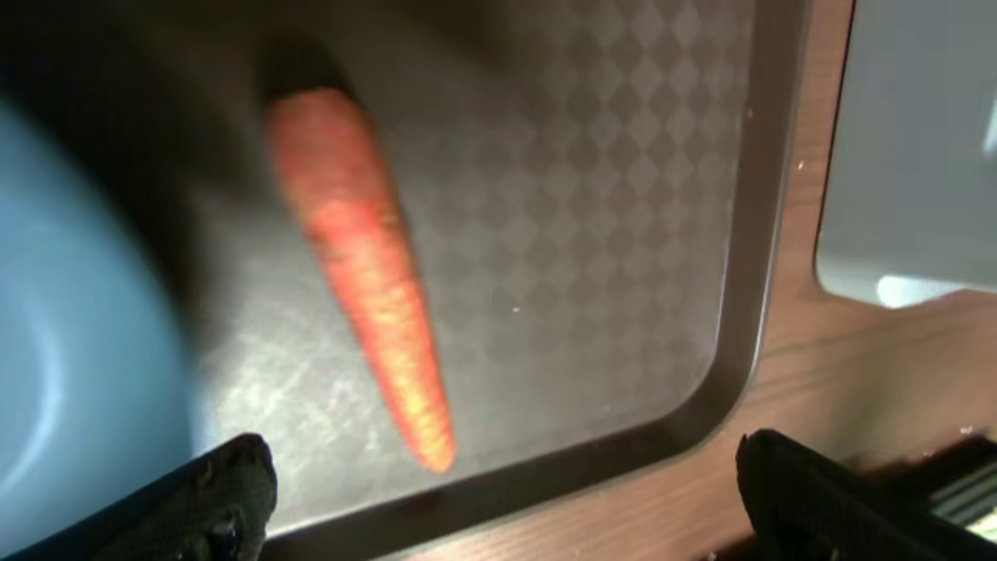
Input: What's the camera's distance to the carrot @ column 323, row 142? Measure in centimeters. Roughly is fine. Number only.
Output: 13
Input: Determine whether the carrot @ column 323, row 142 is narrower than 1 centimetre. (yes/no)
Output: No.
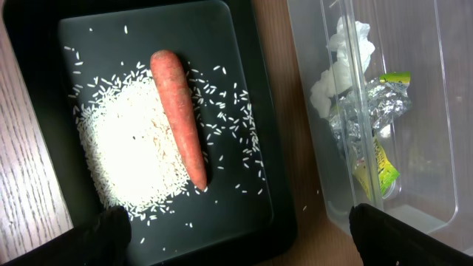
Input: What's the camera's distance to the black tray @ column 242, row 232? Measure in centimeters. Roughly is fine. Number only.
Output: 27
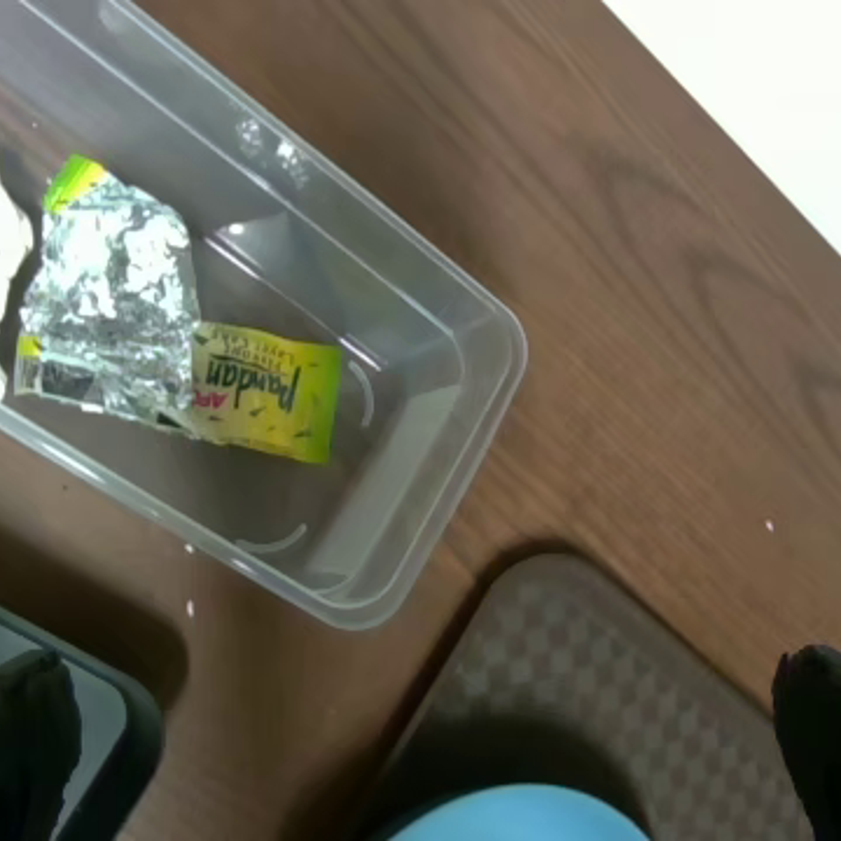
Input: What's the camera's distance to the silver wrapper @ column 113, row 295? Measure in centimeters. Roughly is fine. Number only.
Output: 30
